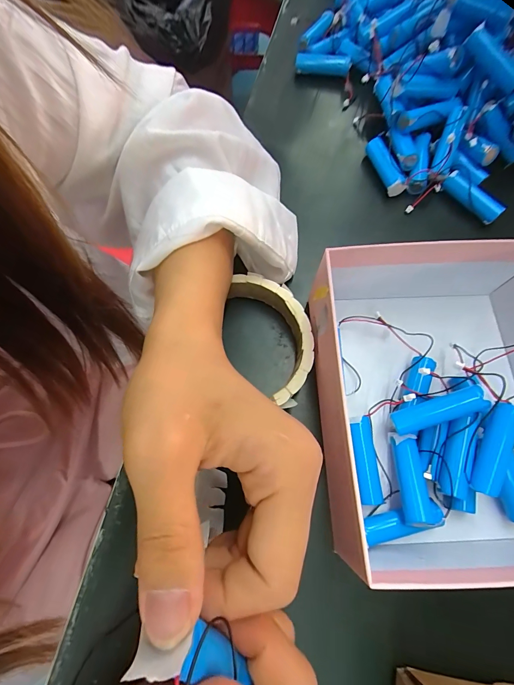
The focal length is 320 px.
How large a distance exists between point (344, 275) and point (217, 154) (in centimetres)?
10.4

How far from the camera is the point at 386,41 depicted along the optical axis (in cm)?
29.7

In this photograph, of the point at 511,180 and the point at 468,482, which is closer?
the point at 468,482

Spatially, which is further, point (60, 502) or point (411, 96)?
point (60, 502)

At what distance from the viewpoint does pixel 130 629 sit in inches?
6.15

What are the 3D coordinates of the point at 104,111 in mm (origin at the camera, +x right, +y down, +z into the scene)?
(-87, -131, 192)

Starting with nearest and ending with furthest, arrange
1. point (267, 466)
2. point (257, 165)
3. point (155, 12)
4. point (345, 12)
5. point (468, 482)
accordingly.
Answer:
point (267, 466) < point (468, 482) < point (257, 165) < point (345, 12) < point (155, 12)

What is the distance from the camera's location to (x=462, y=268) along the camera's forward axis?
0.204 meters

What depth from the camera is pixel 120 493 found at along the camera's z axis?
0.183 m

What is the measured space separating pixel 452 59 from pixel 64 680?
461mm

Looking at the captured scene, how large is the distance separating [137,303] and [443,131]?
26.4cm

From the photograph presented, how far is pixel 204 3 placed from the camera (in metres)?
0.606

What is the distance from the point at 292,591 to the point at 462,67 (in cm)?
36.2

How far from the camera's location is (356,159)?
0.951ft

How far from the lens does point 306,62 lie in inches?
12.36

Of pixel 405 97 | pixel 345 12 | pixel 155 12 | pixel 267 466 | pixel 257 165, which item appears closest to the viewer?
pixel 267 466

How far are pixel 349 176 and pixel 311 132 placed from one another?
0.059 metres

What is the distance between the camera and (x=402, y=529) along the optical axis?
6.55 inches

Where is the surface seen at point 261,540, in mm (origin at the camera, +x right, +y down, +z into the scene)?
(1, 60, 92)

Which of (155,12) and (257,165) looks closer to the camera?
(257,165)

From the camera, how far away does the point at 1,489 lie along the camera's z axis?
0.846 feet

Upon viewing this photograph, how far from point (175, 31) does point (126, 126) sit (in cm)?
55.0

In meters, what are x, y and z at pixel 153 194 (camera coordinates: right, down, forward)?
(-0.064, -0.090, 0.204)
